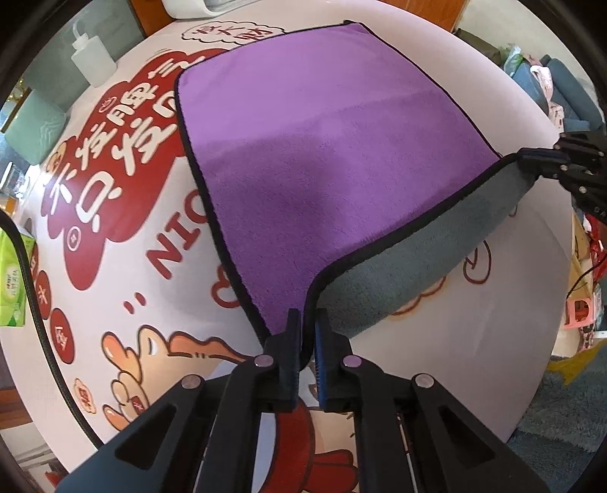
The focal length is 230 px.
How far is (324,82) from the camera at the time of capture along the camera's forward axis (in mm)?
182

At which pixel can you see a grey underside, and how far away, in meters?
(417,258), 0.141 meters

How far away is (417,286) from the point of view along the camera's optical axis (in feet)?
0.464

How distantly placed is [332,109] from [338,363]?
0.195 metres

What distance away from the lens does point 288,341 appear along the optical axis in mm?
92

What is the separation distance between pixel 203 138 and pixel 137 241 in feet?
0.334

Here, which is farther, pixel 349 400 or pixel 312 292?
pixel 312 292

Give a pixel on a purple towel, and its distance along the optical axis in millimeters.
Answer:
(322, 144), 167 millimeters

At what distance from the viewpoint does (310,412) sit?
13.4cm

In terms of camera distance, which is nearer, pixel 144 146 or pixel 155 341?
pixel 155 341

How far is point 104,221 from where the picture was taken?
158 millimetres

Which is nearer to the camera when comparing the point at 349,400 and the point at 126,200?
the point at 349,400

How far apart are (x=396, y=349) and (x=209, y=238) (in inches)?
5.99

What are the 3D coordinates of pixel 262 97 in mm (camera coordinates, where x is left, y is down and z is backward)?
(37, -148, -177)

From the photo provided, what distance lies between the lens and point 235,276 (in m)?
0.148

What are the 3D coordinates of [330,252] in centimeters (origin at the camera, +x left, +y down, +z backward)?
(-1.9, -0.3, -15.1)

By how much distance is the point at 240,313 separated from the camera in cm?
14.7

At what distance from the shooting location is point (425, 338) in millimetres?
144

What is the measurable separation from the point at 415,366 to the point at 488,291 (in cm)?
9.2
